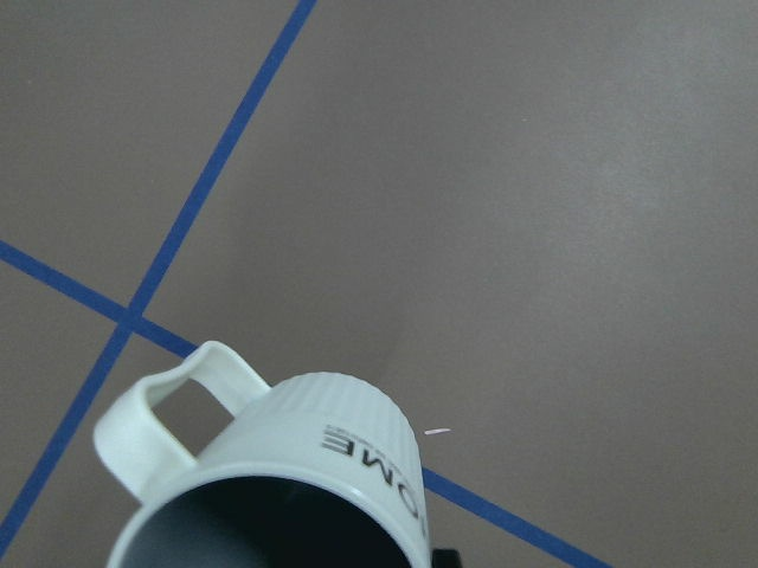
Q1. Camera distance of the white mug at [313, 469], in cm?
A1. About 11.1 centimetres.

